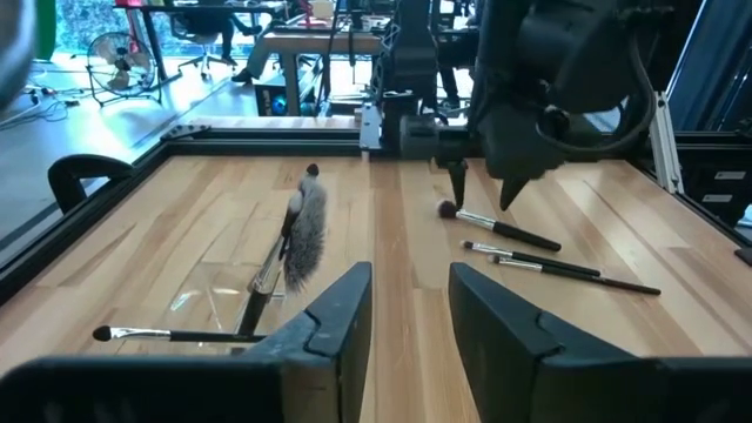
Suppose someone exchanges the positions of the fluffy grey-headed brush near (x=303, y=236) and the thin handle near (x=508, y=230); where would the fluffy grey-headed brush near (x=303, y=236) sit relative to the thin handle near (x=508, y=230) in the photo, right or left?
Answer:
right
Is the claim 'the fluffy grey-headed brush near (x=303, y=236) is nearer the camera than the thin handle near (x=508, y=230)' false?
Answer:
no
If the fluffy grey-headed brush near (x=303, y=236) were turned to face away from the thin handle near (x=508, y=230), which way would it face in the image, left or right?
Answer:
left
Would the thin handle near (x=508, y=230) need a longer hook than the fluffy grey-headed brush near (x=303, y=236) to pull it in to the camera?
Answer:
yes
